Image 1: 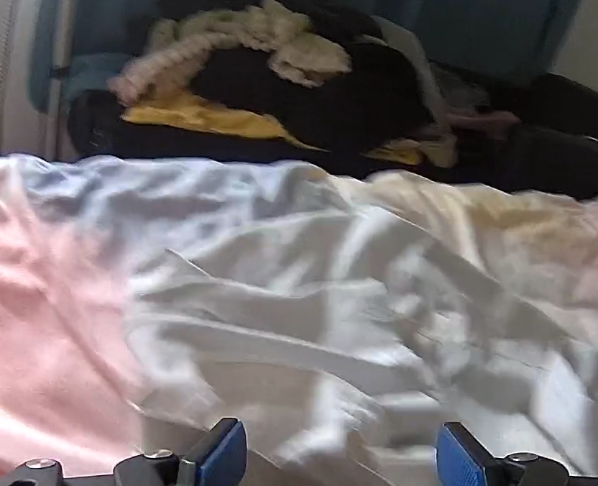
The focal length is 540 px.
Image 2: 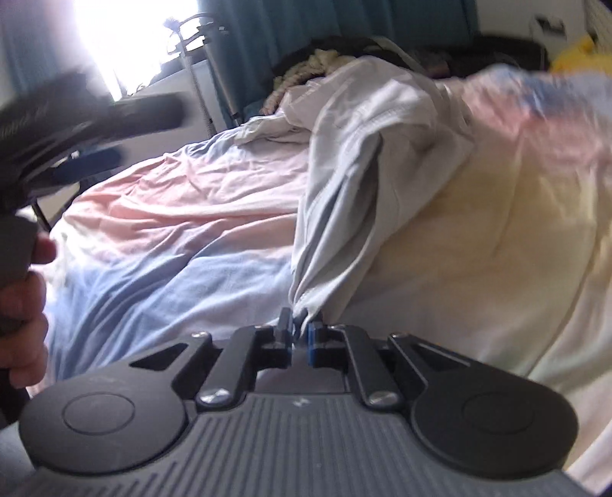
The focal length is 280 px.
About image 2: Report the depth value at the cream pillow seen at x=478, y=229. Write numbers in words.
Twenty-one centimetres
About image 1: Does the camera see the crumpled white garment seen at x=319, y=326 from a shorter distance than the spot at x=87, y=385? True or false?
False
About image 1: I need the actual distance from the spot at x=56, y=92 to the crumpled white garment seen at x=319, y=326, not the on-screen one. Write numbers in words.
One hundred one centimetres
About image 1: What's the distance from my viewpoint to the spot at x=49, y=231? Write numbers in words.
Thirty-two centimetres
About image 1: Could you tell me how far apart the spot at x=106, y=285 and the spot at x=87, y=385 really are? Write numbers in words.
Eight centimetres
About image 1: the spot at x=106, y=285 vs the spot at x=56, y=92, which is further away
The spot at x=56, y=92
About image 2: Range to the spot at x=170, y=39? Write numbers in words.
One hundred centimetres
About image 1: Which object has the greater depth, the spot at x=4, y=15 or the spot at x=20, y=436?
The spot at x=4, y=15
